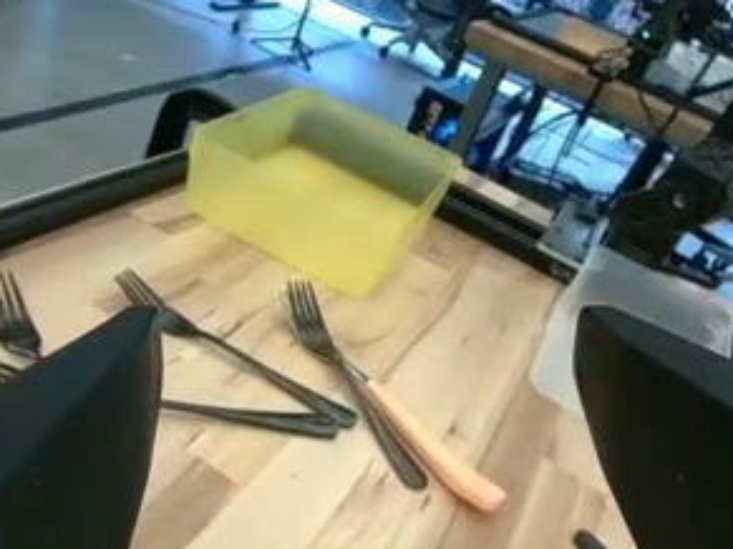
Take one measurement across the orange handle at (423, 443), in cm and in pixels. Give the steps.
Real size ≈ 10.1 cm
Endpoints: (367, 395), (497, 507)
Size in pixels = √((497 − 367)² + (507 − 395)²) = 172 px
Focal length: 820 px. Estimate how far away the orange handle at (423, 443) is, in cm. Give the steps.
Depth = focal length × real size / size in pixels = 820 × 10.1 / 172 = 48.2 cm
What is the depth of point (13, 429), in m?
0.071
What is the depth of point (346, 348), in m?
0.565
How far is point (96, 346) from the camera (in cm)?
9.2
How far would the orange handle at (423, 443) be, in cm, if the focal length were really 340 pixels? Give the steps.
Depth = focal length × real size / size in pixels = 340 × 10.1 / 172 = 20.0 cm
